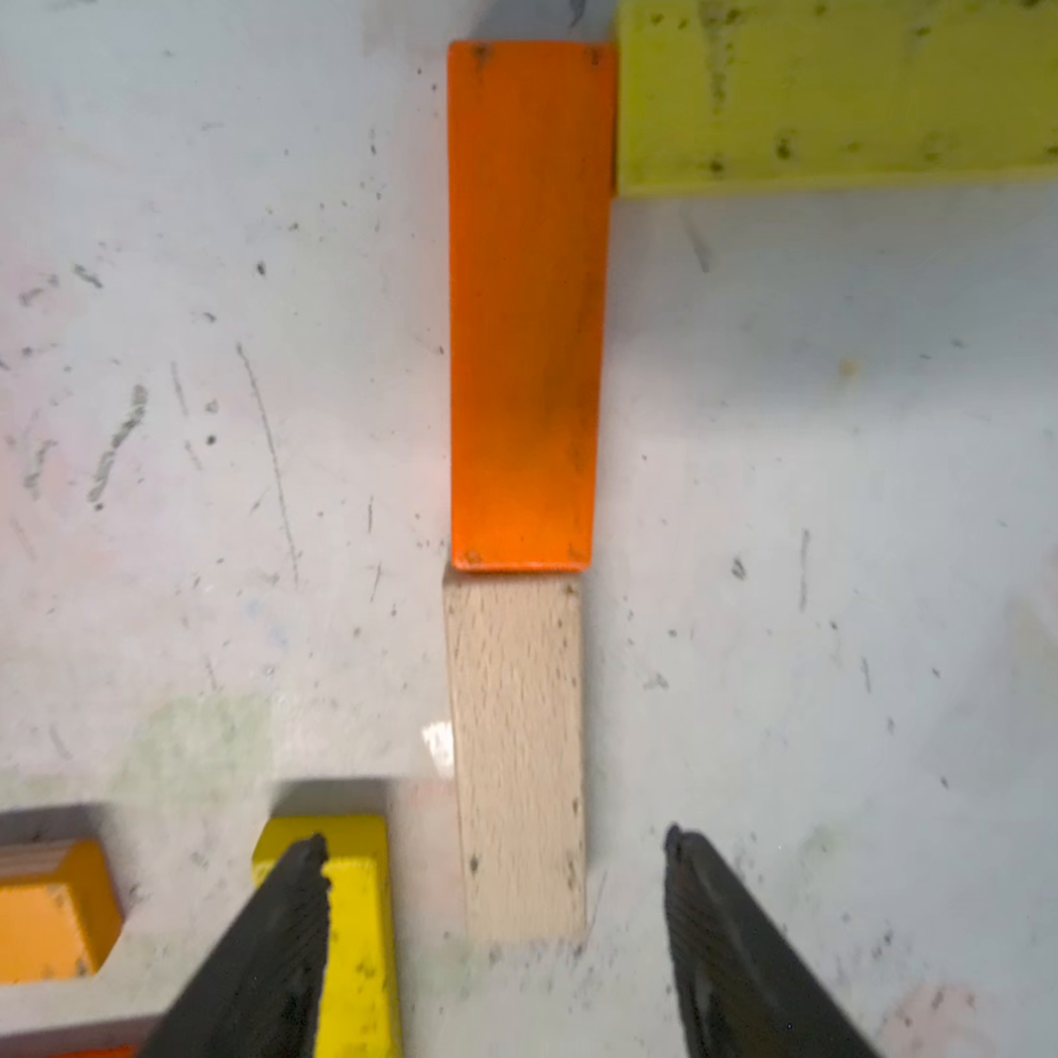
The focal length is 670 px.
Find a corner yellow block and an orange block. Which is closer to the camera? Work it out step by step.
Corner yellow block: pixel (362, 973), depth ≈ 16.2 cm
Orange block: pixel (534, 92), depth ≈ 11.4 cm
Depths: 11.4 < 16.2
Closer to the camera: orange block
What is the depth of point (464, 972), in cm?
18.2
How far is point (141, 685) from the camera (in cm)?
15.9
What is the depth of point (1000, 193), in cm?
13.1
